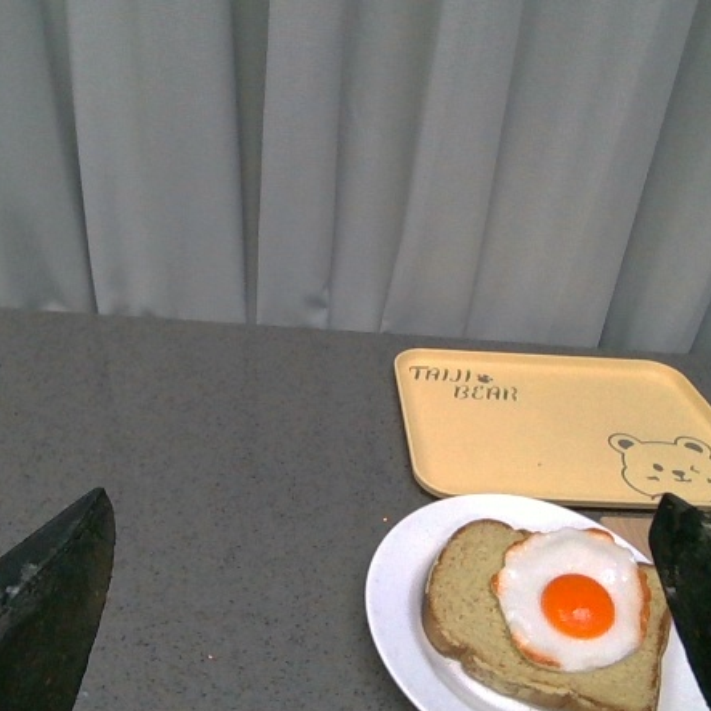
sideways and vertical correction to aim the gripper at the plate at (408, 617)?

Shift 45 millimeters right and 247 millimeters down.

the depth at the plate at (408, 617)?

392 millimeters.

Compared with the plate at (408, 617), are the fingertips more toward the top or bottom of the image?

The fingertips are closer to the top edge than the plate at (408, 617).

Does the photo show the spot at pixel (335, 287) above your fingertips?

Yes.

